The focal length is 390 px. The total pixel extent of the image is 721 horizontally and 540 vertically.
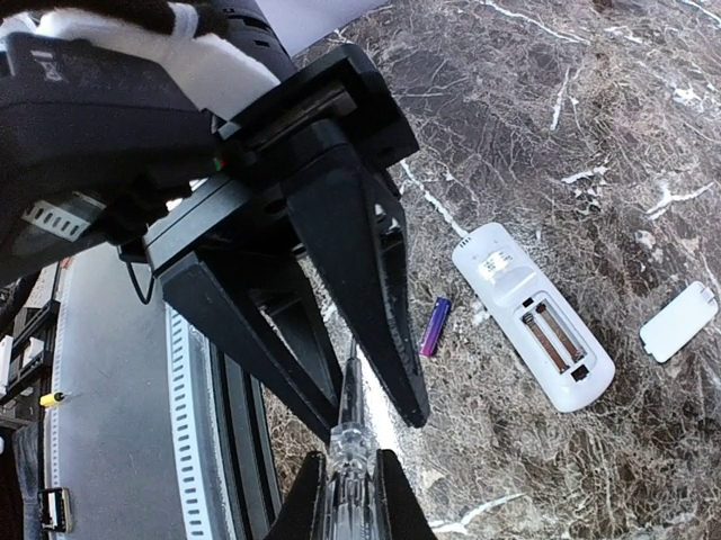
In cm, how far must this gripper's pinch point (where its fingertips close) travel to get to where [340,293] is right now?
4.7

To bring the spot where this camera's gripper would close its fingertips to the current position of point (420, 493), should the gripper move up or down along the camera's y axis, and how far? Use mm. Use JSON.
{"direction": "down", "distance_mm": 98}

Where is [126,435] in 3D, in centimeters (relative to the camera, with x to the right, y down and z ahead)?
(-26.9, 19.8, 38.3)

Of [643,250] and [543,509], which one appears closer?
[543,509]

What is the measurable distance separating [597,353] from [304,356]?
0.18 m

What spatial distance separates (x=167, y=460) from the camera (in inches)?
13.35

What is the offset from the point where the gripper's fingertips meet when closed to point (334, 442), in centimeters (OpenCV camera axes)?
(-0.5, -0.7, 0.1)

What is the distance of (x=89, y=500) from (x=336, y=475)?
0.54m

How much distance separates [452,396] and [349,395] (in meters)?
0.15

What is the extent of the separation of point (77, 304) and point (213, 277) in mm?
658

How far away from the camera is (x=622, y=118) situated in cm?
25.3

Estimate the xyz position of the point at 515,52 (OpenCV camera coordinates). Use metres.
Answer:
(0.172, -0.228, 0.333)

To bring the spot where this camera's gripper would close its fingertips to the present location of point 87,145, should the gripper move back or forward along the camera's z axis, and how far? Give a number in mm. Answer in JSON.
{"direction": "back", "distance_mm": 58}

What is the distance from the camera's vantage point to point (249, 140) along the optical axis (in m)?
0.10

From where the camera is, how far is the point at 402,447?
9.76 inches

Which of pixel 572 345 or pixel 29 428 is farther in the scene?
pixel 29 428

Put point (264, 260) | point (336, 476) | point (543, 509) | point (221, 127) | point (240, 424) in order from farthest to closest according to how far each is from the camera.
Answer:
point (240, 424), point (543, 509), point (264, 260), point (221, 127), point (336, 476)

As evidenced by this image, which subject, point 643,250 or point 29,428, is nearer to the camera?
point 643,250

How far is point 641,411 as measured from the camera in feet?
0.59

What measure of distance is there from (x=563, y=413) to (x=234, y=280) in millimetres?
213

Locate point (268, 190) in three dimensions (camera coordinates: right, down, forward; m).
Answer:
(-0.020, -0.020, 0.094)

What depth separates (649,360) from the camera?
19.0 cm

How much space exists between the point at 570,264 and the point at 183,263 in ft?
0.80

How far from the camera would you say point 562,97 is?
0.947ft

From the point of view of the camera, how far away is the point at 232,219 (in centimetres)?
9.9

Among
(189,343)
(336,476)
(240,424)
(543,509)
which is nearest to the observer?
(336,476)

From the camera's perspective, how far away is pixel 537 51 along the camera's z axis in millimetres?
320
